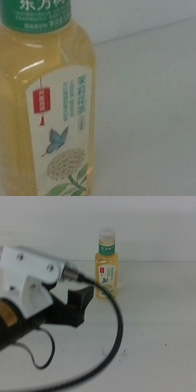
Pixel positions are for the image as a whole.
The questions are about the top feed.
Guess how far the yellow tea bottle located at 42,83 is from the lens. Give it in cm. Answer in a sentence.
The depth of the yellow tea bottle located at 42,83 is 32.1 centimeters.

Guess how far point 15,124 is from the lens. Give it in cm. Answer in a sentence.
The depth of point 15,124 is 34.0 centimeters.

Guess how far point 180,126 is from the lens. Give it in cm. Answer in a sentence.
The depth of point 180,126 is 48.6 centimeters.

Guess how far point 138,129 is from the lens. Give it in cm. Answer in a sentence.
The depth of point 138,129 is 48.3 centimeters.

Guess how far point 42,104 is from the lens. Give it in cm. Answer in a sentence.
The depth of point 42,104 is 33.0 centimeters.

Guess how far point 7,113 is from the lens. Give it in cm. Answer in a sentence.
The depth of point 7,113 is 34.0 centimeters.

